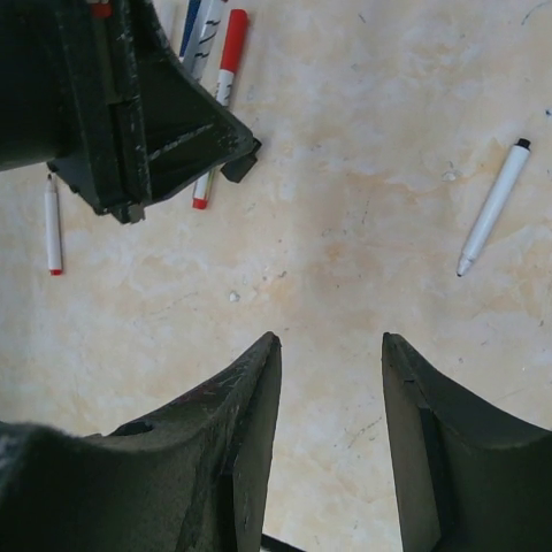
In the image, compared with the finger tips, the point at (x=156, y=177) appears higher.
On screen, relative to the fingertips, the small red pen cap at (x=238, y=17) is higher.
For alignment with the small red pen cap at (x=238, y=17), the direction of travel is left.
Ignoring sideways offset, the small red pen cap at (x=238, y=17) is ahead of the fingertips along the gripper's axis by 26 centimetres.
